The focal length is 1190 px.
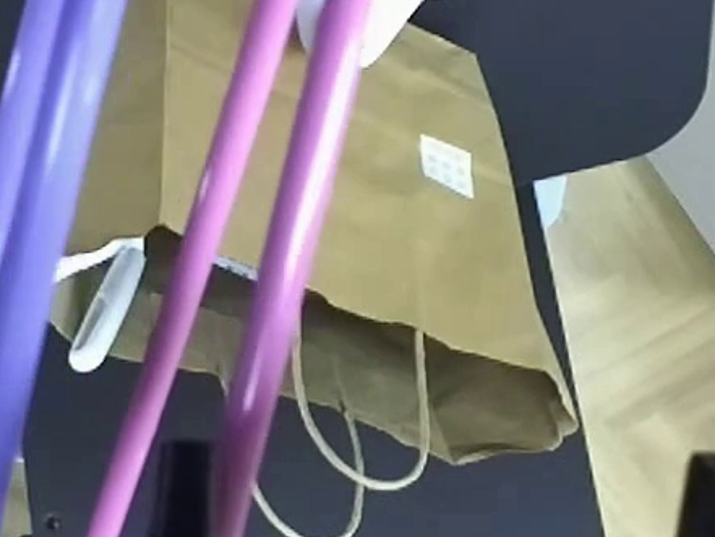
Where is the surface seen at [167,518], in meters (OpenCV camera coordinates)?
(-0.022, 0.029, 0.135)

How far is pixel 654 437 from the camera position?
2.277 metres

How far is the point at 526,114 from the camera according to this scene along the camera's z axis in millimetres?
888

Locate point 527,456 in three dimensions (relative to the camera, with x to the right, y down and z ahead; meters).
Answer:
(0.128, 0.144, 0.910)

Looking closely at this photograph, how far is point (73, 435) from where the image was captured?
88.0 centimetres

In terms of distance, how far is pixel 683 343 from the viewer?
214.1 cm

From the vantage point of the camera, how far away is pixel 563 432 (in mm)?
683

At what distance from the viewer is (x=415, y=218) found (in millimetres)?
668

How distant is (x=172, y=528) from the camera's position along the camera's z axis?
13.3 centimetres

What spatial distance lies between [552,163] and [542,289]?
0.102m

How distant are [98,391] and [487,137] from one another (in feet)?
1.160

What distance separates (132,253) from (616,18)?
0.410 metres

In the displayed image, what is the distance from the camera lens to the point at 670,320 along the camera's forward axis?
210.2cm

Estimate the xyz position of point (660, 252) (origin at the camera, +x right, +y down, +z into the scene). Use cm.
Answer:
(48.7, -2.2, 200.3)

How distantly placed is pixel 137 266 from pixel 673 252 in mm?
1532

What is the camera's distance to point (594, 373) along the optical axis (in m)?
2.139
